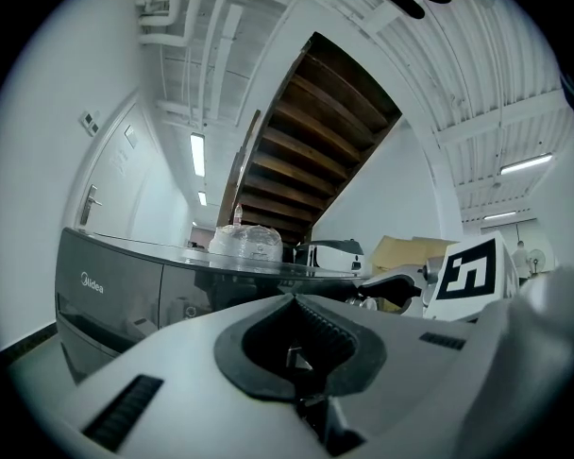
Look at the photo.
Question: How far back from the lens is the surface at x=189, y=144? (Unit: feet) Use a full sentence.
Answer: Measured from the camera, the surface at x=189, y=144 is 6.7ft away.

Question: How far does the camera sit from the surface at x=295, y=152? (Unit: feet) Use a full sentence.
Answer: The camera sees the surface at x=295, y=152 at a depth of 4.4ft.

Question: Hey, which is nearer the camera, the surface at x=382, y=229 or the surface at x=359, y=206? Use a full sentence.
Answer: Between the surface at x=382, y=229 and the surface at x=359, y=206, the one that comes first in depth is the surface at x=382, y=229.

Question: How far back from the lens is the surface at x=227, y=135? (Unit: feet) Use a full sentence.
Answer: The surface at x=227, y=135 is at a depth of 6.0ft.

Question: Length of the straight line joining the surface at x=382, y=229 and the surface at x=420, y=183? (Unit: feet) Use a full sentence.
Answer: The Euclidean distance from the surface at x=382, y=229 to the surface at x=420, y=183 measures 2.0ft.

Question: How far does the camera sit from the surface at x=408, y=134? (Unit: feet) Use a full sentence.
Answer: Relative to the camera, the surface at x=408, y=134 sits at a depth of 3.6ft.

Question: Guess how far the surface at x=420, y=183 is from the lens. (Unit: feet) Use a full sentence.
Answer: The surface at x=420, y=183 appears at a camera distance of 3.3ft.

